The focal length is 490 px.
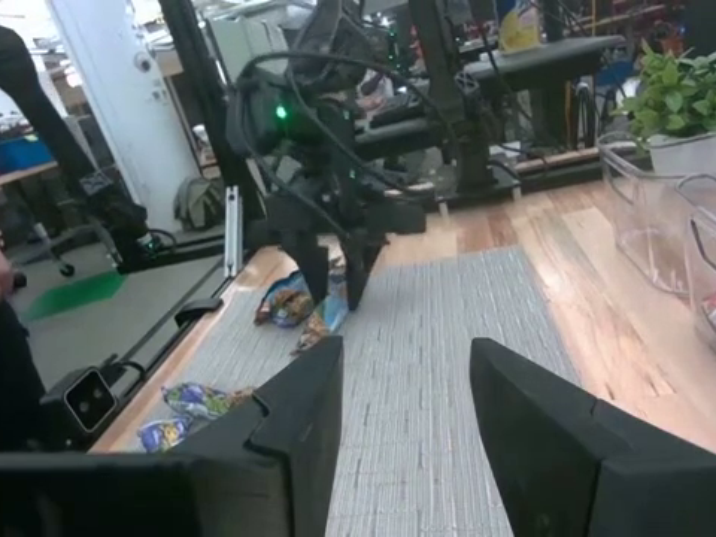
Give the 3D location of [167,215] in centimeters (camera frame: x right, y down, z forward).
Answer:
(-153.1, -42.6, 391.8)

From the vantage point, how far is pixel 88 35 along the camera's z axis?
3.382m

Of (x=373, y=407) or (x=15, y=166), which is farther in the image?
(x=15, y=166)

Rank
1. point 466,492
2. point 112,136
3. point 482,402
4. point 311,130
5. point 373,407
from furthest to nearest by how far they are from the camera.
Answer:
point 112,136, point 311,130, point 373,407, point 466,492, point 482,402

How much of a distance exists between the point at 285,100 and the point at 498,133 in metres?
0.393

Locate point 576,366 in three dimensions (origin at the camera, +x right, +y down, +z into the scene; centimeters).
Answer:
(15.8, 7.1, 34.6)

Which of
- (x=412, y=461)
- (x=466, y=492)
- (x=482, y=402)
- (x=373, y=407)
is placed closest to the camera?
(x=482, y=402)

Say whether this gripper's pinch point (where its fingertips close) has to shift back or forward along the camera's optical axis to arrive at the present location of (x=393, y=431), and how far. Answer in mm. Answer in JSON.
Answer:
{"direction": "forward", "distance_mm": 222}

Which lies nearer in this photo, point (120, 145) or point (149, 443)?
point (149, 443)

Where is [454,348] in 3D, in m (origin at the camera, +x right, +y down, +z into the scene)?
(0.080, 0.066, 0.402)

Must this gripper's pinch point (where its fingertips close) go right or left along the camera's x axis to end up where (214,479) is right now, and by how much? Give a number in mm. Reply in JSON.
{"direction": "left", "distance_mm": 23}

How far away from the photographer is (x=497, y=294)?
0.467 metres

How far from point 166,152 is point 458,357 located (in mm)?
4005

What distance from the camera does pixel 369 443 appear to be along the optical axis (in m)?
0.326

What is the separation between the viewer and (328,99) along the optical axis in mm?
459

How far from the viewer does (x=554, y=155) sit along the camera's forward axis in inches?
30.31

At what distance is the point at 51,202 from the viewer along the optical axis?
3691 mm

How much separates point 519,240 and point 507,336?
0.660ft

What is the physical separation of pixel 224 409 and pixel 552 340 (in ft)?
0.865

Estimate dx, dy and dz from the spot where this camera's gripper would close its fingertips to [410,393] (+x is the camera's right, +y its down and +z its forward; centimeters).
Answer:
(2.8, 7.5, 25.6)

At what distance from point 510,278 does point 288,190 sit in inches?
9.38

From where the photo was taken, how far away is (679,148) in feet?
1.667

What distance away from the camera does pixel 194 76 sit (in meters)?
0.675

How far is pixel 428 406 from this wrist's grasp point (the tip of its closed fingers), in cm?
25.3

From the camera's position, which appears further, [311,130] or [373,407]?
[311,130]

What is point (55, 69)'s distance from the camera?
146.14 inches

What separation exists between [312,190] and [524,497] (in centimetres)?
37.4
